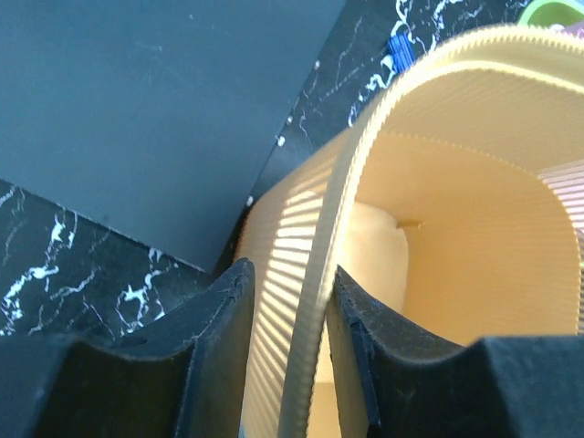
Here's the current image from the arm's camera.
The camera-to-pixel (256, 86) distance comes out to 369 millimetres.
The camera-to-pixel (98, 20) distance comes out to 331 millimetres.
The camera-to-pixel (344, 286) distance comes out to 115 millimetres.
